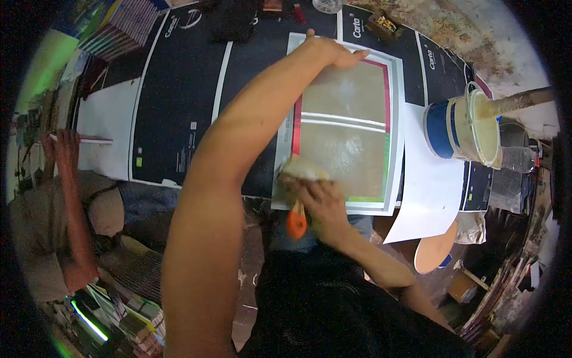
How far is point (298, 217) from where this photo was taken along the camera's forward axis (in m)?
0.248

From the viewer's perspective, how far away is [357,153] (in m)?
0.388

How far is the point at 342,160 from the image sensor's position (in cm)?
38.9

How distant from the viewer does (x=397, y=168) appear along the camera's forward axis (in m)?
0.410

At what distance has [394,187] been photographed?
0.416 metres

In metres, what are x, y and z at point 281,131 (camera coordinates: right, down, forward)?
(-0.009, -0.104, 0.397)

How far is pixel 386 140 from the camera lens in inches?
15.17

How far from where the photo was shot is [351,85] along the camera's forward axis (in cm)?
36.8

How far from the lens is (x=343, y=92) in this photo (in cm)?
37.0

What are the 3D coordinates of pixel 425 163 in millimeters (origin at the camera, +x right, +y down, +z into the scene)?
(400, -43, 410)

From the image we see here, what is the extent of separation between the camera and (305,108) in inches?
14.85

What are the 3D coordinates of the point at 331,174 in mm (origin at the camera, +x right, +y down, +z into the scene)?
(100, -9, 391)
